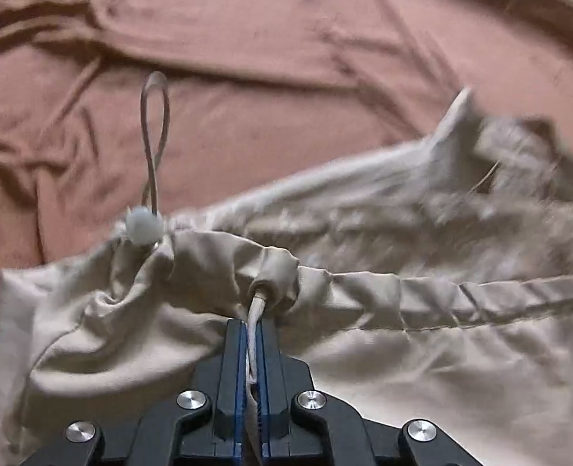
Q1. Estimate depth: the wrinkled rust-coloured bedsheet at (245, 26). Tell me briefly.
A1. The range from the camera to the wrinkled rust-coloured bedsheet at (245, 26) is 28.3 centimetres.

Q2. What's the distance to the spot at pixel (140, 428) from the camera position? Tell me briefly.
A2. In this image, the depth of the spot at pixel (140, 428) is roughly 6.3 centimetres.

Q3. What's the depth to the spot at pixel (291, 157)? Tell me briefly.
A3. From the lens, the spot at pixel (291, 157) is about 21.0 centimetres away.

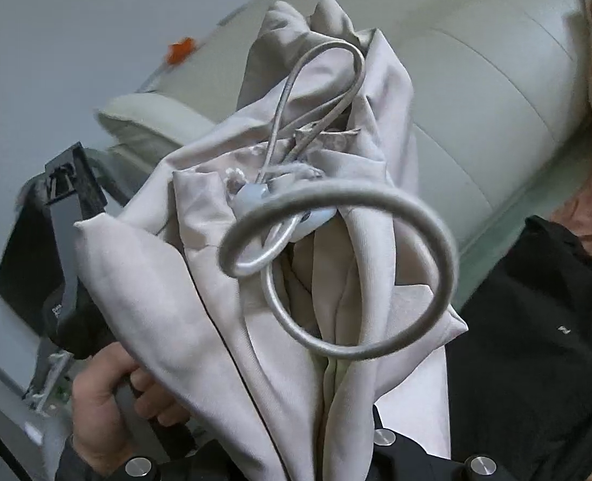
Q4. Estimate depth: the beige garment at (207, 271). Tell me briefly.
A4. The range from the camera to the beige garment at (207, 271) is 8.0 centimetres.

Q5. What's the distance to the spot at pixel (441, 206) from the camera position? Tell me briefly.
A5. In this image, the depth of the spot at pixel (441, 206) is roughly 52.1 centimetres.

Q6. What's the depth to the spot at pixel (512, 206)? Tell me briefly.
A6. From the lens, the spot at pixel (512, 206) is about 54.5 centimetres away.

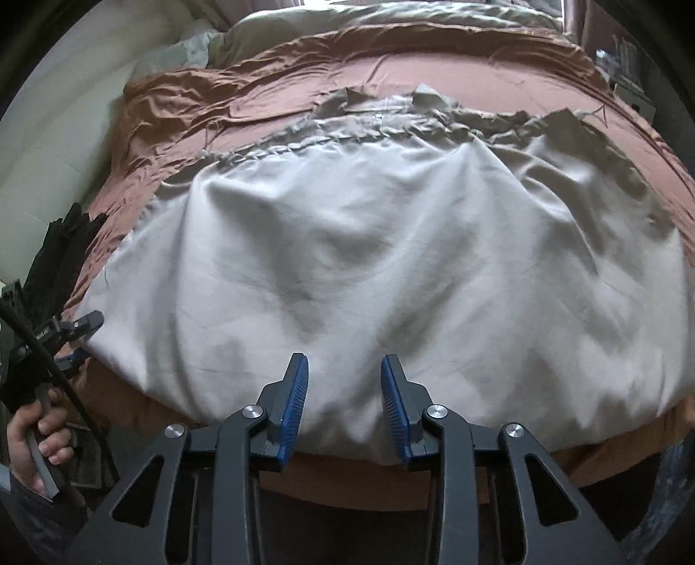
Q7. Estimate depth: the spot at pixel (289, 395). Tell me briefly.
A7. The range from the camera to the spot at pixel (289, 395) is 8.8 centimetres.

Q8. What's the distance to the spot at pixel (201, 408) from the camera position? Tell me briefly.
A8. In this image, the depth of the spot at pixel (201, 408) is roughly 13.8 centimetres.

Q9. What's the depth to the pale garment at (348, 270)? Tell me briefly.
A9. From the lens, the pale garment at (348, 270) is about 16.5 centimetres away.

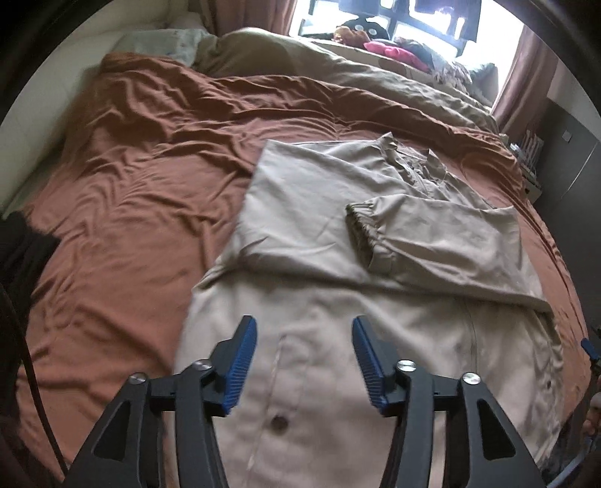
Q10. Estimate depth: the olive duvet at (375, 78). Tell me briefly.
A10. The range from the camera to the olive duvet at (375, 78) is 66.1 centimetres.

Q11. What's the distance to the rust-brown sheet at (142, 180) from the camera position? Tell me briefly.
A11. In this image, the depth of the rust-brown sheet at (142, 180) is roughly 32.2 centimetres.

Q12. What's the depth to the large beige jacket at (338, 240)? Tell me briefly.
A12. From the lens, the large beige jacket at (338, 240) is about 29.1 centimetres away.

